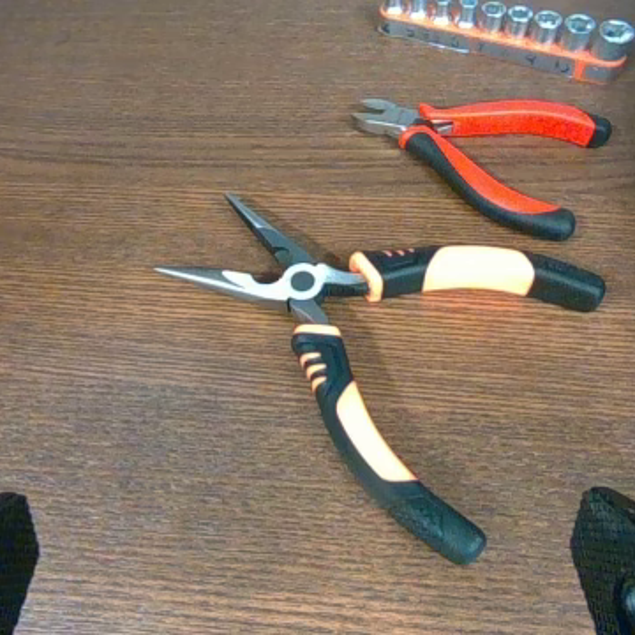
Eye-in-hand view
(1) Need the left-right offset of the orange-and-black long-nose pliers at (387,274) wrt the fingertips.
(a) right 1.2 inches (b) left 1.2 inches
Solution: a
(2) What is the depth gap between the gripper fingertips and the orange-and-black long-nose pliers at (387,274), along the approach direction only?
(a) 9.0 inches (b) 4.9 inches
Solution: b
